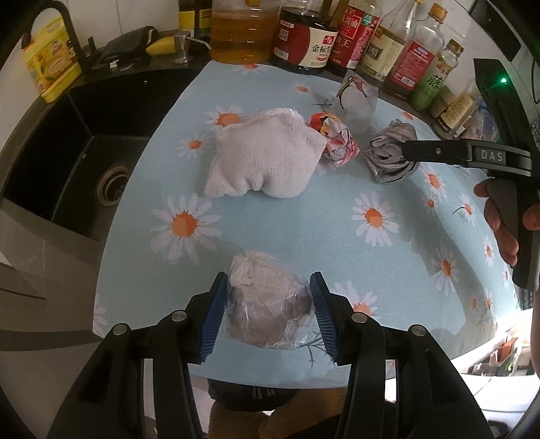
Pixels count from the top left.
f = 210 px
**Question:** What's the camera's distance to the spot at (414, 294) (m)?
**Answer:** 0.175m

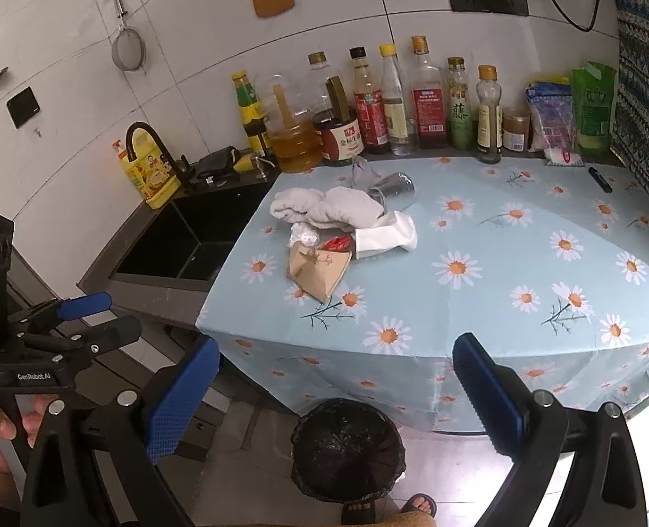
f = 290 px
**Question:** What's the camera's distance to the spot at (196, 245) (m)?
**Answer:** 0.901m

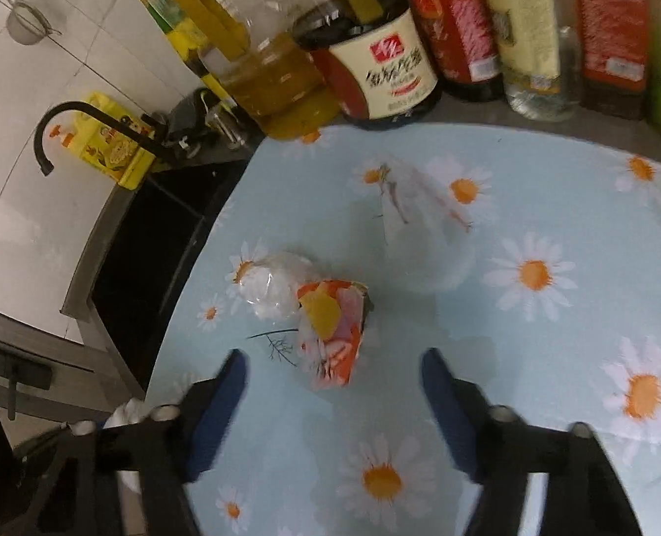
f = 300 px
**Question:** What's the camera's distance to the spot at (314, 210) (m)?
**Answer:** 0.247m

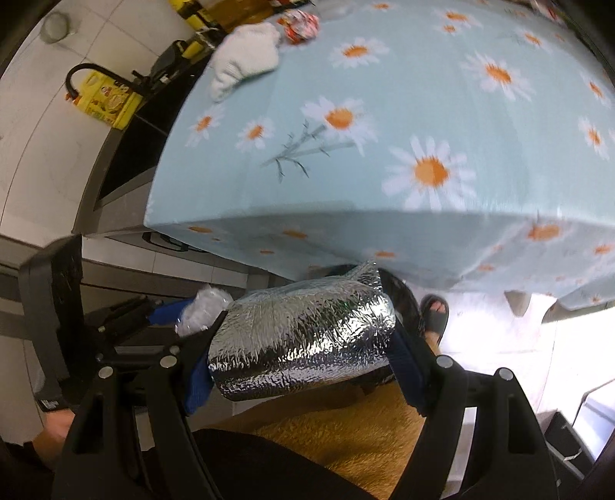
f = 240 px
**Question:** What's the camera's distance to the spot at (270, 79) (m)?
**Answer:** 0.195m

